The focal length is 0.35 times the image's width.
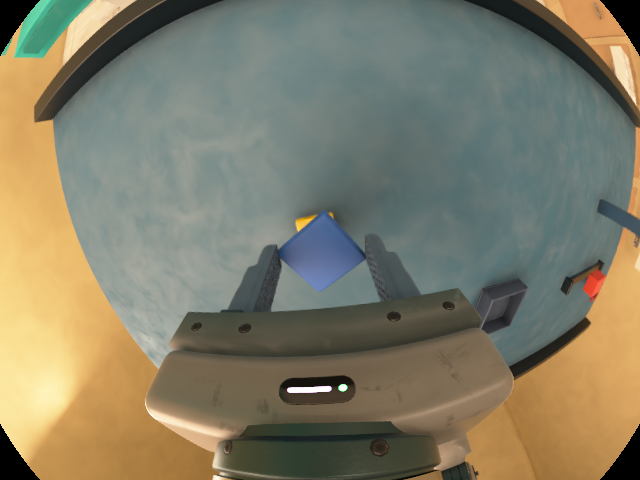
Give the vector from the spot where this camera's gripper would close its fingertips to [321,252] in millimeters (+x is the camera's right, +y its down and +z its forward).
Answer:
(0, 0, -11)

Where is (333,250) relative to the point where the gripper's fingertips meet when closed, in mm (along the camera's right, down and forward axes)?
(8, -1, -11)

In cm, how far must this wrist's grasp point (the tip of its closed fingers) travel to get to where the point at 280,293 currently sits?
10.2

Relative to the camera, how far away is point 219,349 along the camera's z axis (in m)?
0.061

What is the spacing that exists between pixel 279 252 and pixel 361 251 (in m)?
0.058

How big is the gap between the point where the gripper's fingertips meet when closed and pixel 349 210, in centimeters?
5.6

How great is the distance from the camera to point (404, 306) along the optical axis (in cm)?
7.1

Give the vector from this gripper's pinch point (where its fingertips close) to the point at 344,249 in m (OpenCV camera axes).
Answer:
(0.015, -0.002, -0.012)

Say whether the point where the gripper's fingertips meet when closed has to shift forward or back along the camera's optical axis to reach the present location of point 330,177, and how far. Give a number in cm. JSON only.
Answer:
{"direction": "forward", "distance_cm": 2.3}

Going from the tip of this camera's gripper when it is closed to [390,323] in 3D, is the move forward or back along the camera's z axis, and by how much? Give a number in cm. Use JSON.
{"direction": "back", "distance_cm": 9.9}

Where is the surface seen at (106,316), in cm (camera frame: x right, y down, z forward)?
(-191.3, 68.6, 125.0)

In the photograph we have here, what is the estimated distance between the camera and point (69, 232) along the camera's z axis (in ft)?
3.130

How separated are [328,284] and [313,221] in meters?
0.050

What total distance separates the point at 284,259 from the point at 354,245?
50 millimetres

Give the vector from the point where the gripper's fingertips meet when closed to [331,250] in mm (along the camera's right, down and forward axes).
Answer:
(6, -1, -11)

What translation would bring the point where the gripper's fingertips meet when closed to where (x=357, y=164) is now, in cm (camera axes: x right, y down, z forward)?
(3.1, -7.3, 1.8)

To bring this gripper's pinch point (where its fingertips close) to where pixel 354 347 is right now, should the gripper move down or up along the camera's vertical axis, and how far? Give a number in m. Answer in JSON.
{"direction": "down", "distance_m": 0.023}

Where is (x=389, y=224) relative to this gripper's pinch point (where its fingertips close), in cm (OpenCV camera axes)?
(6.5, -2.3, 4.2)

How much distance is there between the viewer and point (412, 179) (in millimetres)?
187

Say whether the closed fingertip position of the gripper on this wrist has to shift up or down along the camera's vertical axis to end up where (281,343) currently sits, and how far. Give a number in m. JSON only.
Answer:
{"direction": "down", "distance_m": 0.023}
